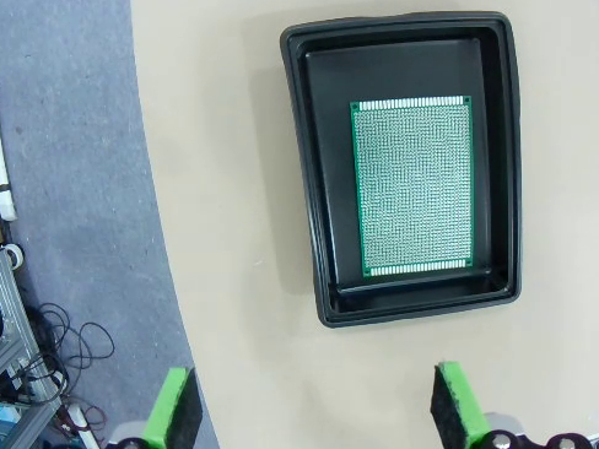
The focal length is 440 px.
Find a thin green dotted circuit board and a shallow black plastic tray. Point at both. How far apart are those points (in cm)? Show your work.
Thin green dotted circuit board: pixel (411, 141), depth ≈ 27.9 cm
Shallow black plastic tray: pixel (422, 54), depth ≈ 25.8 cm
Difference in the image plane ≈ 5.4 cm
Depth difference = 27.9 - 25.8 = 2.1 cm
Distance = sqrt(difference in the image plane^2 + depth difference^2) = sqrt(5.4^2 + 2.1^2) = 5.8 cm
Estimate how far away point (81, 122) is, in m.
1.123
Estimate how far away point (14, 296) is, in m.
1.178
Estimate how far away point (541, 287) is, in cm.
31.3
